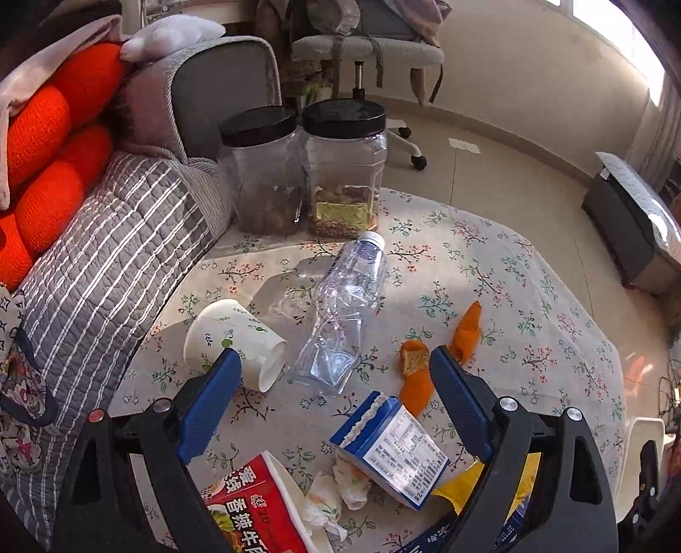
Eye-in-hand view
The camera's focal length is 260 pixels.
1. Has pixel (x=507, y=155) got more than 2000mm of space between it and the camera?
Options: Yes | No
No
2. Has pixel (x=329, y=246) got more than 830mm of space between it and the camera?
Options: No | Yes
No
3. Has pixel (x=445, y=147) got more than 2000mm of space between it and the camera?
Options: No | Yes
No
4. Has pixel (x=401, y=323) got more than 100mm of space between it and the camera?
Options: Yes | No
Yes
